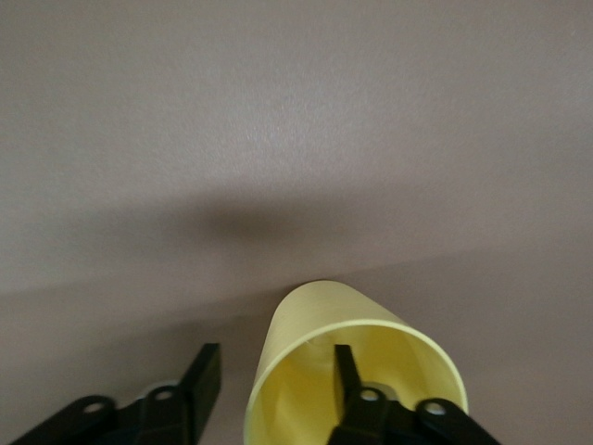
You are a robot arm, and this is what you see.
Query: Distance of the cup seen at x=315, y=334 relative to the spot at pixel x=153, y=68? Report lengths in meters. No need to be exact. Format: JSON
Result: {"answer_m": 0.15}
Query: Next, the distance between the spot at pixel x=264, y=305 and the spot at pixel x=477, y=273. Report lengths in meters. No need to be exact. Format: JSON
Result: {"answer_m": 0.13}
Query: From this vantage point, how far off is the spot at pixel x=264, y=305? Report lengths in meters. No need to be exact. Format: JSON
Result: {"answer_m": 0.20}
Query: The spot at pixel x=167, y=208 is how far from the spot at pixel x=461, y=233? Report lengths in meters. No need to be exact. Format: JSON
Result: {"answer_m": 0.16}
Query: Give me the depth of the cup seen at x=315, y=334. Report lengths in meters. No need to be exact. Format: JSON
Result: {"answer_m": 0.12}
